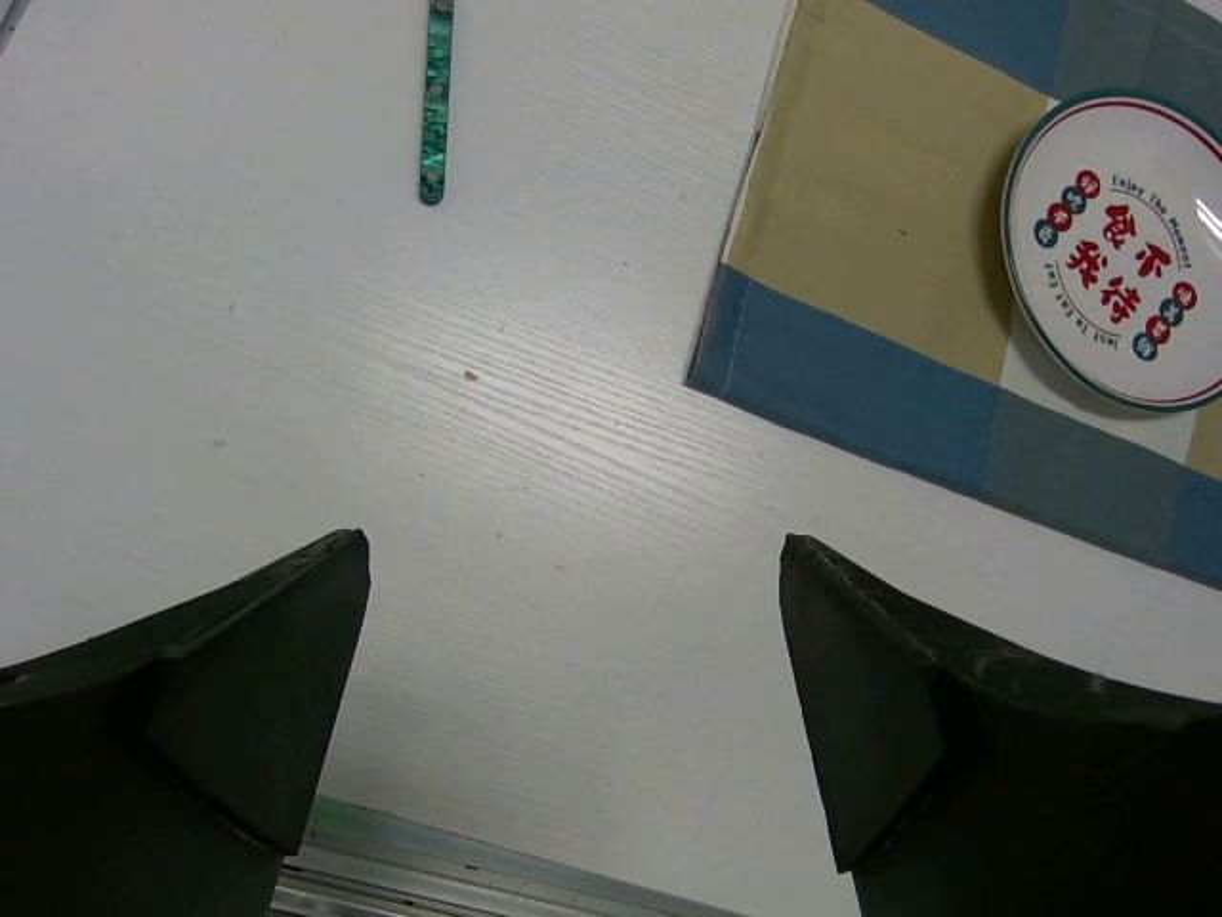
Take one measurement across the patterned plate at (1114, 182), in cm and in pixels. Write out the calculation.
Physical span ≈ 18.8 cm
Opposite edges: (1112, 94), (1112, 398)
Apparent span = 398 - 94 = 304 px
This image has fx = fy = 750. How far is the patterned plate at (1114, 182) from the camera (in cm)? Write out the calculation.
Depth = focal length · physical span / apparent span = 750 · 18.8 / 304 = 46.4 cm
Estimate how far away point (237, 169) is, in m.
0.357
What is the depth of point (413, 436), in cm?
36.2
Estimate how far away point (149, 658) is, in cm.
8.3
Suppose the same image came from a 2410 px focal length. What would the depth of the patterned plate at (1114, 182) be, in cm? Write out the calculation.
Depth = focal length · physical span / apparent span = 2410 · 18.8 / 304 = 149.0 cm
